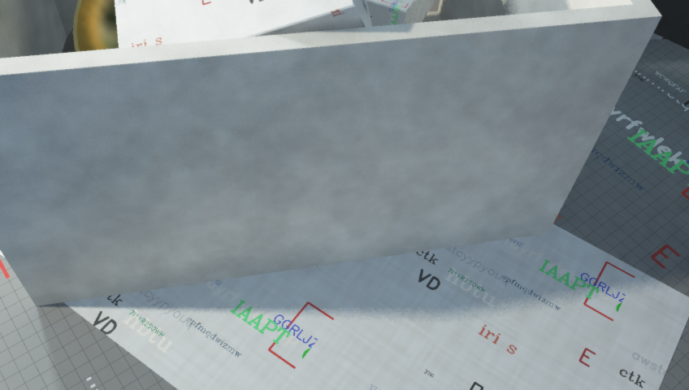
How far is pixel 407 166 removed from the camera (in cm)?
45.1

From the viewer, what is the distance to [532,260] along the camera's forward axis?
54.4cm

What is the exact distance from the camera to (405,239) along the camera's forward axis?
0.523 metres

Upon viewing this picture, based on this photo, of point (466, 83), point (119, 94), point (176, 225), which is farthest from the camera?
point (176, 225)

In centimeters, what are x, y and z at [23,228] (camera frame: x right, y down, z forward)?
(-19.9, 2.1, 42.3)

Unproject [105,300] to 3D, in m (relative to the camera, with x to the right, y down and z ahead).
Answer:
(-0.176, 0.077, 0.502)

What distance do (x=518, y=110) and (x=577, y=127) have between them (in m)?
0.053

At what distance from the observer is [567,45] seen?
38.9 centimetres

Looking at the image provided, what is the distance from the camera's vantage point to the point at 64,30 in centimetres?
65.2

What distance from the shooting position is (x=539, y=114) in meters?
0.435

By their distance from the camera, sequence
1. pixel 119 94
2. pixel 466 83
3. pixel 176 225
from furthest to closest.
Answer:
1. pixel 176 225
2. pixel 466 83
3. pixel 119 94

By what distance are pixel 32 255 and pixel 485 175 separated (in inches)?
12.18

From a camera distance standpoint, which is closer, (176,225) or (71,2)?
(176,225)

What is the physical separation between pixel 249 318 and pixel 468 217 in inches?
7.09

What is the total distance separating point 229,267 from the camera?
1.660 ft

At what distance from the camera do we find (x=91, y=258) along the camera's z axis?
46.2 cm

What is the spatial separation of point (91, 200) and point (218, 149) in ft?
0.285

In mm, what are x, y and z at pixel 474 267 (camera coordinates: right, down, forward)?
(103, 57, 537)

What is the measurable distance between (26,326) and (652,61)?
0.628 metres

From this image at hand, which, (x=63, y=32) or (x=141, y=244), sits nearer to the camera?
(x=141, y=244)

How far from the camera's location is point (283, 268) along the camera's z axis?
52.2 cm

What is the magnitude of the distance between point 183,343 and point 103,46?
231mm

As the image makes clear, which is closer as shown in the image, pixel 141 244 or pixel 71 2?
pixel 141 244
